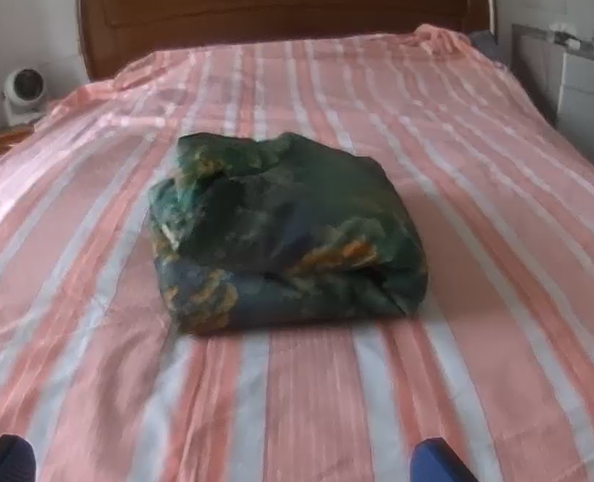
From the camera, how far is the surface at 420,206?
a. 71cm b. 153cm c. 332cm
a

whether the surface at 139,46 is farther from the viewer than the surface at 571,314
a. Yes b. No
a

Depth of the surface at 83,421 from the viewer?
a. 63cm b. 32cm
b

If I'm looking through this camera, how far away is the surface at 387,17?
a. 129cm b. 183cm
b

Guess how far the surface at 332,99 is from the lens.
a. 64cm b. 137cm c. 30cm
b

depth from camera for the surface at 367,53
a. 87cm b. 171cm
b

